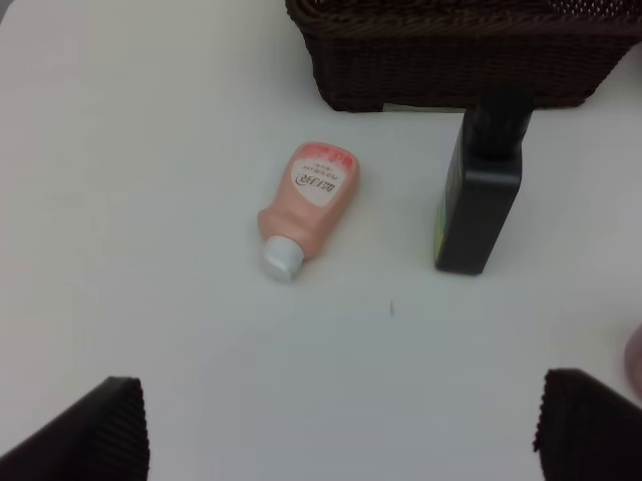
the tube @ x=306, y=206 left/right from fingers:
1.5 cm to the left
the tube @ x=306, y=206 distance from lens:
42.7 cm
